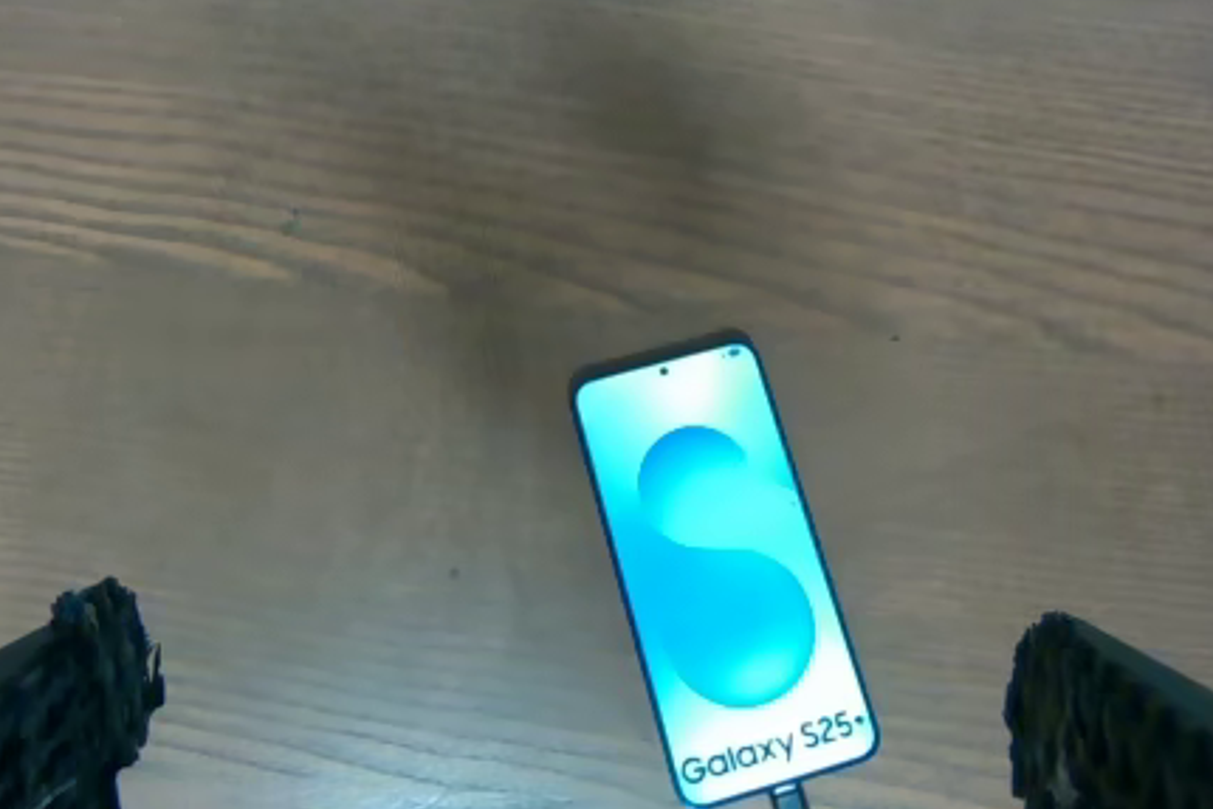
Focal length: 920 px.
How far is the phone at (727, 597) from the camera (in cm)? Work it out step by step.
Actual size ≈ 16.2 cm
Opposite edges: (654, 350), (783, 782)
Size in pixels = √((783 - 654)² + (782 - 350)²) = 451 px
Distance from the camera = focal length × actual size / size in pixels = 920 × 16.2 / 451 = 33.0 cm
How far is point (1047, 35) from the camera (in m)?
0.408
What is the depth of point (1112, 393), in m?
0.366
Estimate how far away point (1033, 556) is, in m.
0.348
